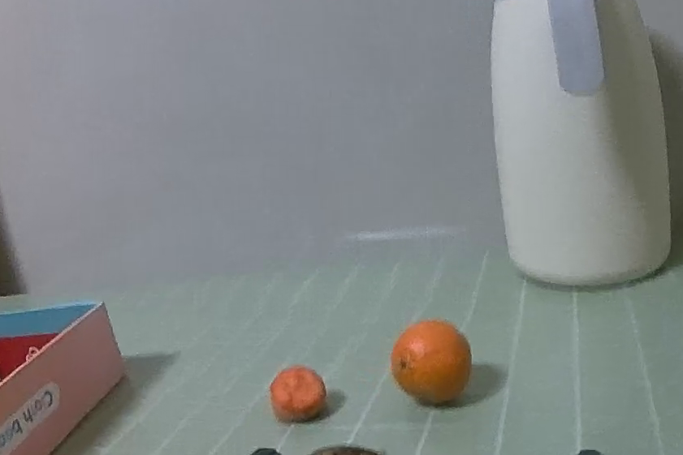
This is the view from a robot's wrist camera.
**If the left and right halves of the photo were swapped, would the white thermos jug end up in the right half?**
No

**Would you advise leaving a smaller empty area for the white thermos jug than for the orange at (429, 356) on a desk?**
No

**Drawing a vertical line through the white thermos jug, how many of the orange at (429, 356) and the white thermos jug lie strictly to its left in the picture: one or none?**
One

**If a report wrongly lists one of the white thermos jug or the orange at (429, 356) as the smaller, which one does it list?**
The white thermos jug

